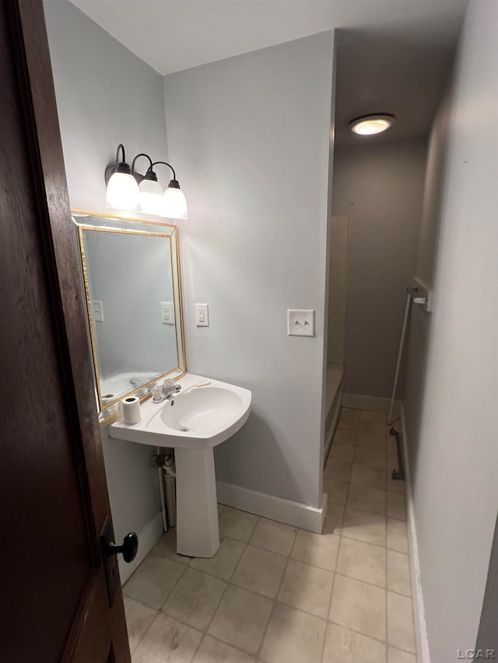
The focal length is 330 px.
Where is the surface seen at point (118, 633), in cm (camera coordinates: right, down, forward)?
(-28, 64, 69)

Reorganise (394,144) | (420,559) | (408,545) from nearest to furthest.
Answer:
(420,559) < (408,545) < (394,144)

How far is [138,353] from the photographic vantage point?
1586mm

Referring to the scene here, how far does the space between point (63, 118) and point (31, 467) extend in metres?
1.20

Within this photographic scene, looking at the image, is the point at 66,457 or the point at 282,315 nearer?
the point at 66,457

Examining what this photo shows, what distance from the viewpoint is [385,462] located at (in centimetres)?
233

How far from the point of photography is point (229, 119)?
1.51 m

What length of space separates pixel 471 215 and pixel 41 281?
110 centimetres

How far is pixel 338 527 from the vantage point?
1.78 metres

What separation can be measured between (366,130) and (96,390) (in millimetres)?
2307

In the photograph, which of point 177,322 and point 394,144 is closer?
point 177,322

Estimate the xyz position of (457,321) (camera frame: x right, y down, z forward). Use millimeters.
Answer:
(659, -32, 1033)

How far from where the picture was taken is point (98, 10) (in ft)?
3.82

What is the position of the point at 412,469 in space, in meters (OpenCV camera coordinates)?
(0.96, 0.82, 1.92)

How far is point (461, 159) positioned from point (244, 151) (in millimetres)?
878

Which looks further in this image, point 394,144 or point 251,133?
point 394,144

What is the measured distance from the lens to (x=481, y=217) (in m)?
0.85

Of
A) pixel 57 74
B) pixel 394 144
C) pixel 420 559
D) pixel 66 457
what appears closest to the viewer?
pixel 66 457

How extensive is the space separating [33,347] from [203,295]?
131cm

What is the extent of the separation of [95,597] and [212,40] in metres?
1.83

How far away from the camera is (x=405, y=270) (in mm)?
2709

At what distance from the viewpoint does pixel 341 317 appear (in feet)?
9.71

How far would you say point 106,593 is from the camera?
0.65 metres
